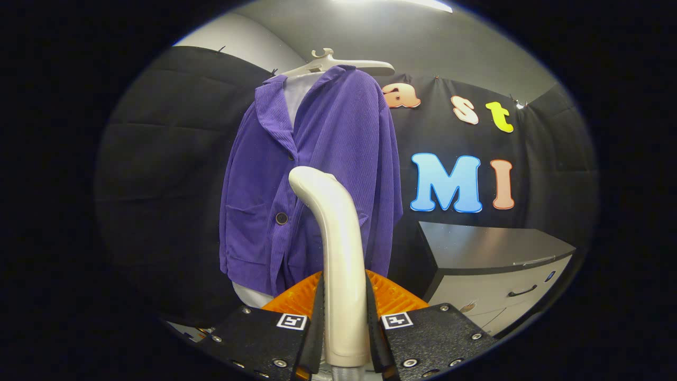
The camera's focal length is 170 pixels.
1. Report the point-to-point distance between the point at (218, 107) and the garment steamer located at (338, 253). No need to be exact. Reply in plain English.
My estimate is 1104 millimetres.
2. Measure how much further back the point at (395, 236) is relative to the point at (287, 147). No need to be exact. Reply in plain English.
The point at (395, 236) sits 423 millimetres further back.
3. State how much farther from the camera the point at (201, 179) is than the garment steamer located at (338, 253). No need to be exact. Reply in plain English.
The point at (201, 179) sits 549 millimetres further back.
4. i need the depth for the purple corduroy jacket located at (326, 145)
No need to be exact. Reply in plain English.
278 millimetres or so.
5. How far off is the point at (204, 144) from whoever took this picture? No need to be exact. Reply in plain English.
Maybe 647 millimetres.
